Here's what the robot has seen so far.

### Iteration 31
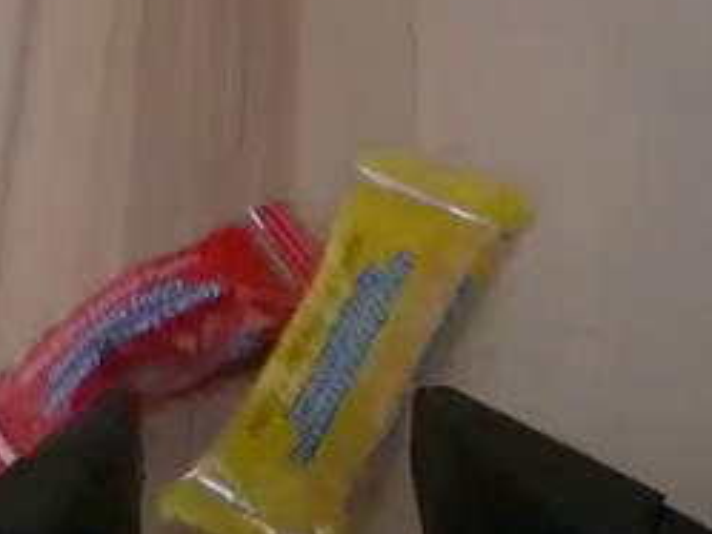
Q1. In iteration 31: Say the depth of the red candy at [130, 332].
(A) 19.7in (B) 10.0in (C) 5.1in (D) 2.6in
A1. C

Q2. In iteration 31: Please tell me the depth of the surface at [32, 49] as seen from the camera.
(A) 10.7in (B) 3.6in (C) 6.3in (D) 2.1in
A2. C


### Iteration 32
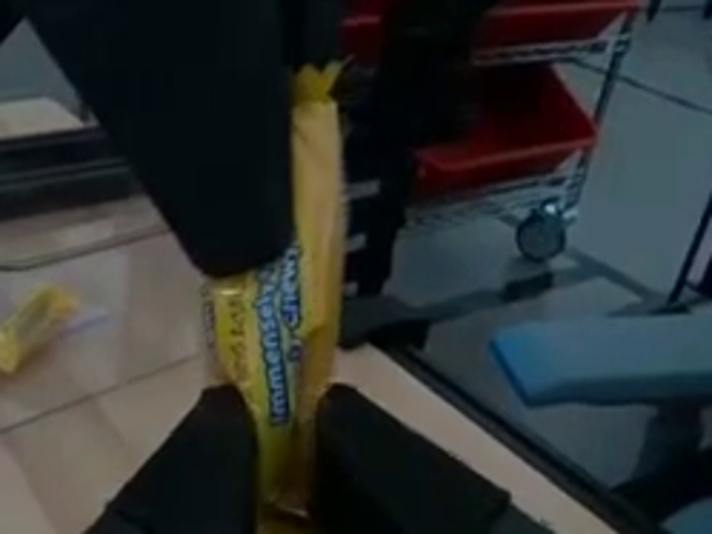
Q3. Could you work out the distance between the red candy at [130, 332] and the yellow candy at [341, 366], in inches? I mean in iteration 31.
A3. 1.2in.

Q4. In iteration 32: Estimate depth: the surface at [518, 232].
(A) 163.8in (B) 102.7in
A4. B

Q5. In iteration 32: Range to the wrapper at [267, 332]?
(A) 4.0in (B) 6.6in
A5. A

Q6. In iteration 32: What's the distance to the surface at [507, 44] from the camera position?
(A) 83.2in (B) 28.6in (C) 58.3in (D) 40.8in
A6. A

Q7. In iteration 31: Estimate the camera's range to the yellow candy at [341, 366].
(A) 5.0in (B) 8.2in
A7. A

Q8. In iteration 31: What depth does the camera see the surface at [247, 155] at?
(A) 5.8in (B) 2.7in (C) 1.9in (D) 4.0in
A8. A

